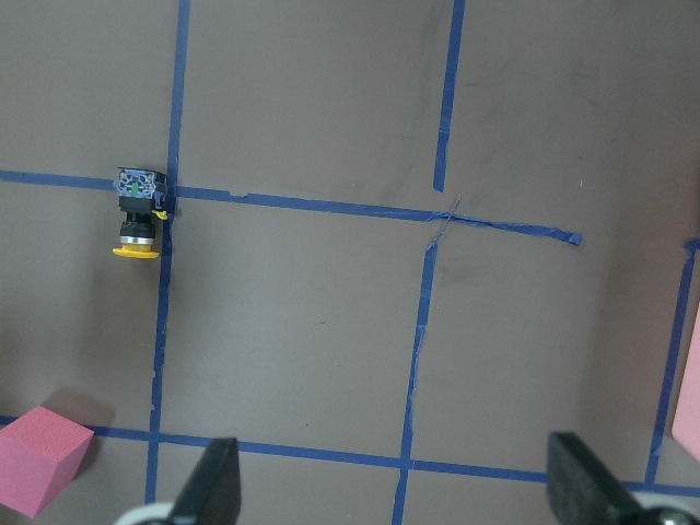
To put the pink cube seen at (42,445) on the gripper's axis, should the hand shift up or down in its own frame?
down
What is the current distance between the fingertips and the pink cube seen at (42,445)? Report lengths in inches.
16.1in
